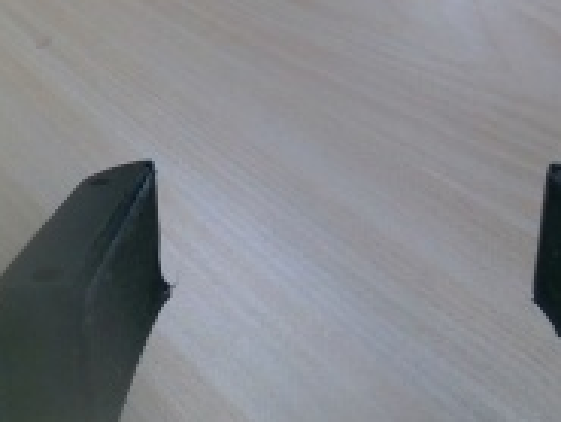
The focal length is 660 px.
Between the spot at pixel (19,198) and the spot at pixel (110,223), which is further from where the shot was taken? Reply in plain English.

Of the pair the spot at pixel (110,223) and the spot at pixel (19,198), the one farther out is the spot at pixel (19,198).

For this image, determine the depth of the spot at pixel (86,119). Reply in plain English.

As far as I can tell, the spot at pixel (86,119) is 0.221 m from the camera.

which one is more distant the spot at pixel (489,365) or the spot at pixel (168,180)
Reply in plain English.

Of the spot at pixel (489,365) and the spot at pixel (168,180), the one with the larger depth is the spot at pixel (168,180).

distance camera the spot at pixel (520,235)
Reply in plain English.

The picture puts the spot at pixel (520,235) at a depth of 0.166 m.

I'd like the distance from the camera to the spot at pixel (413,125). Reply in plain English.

The estimated depth of the spot at pixel (413,125) from the camera is 0.194 m.

